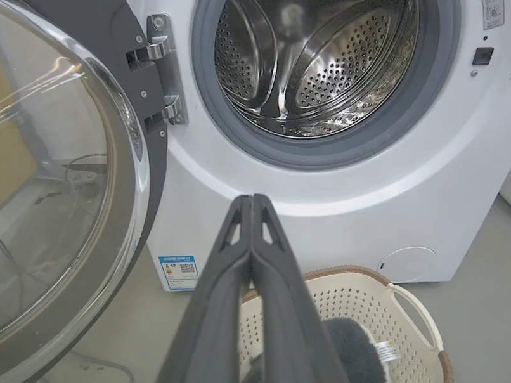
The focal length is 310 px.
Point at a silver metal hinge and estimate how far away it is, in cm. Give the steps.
Position in the image: (160, 49)
Opposite edges: (149, 15), (168, 123)
Size in the image = sqrt((168 - 149)^2 + (123 - 15)^2) = 110 px
Real size: about 12.7 cm
Depth = focal length * real size / size in the image = 310 * 12.7 / 110 = 35.8 cm
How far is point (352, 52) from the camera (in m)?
0.676
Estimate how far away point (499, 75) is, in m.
0.389
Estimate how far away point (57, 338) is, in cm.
27.2
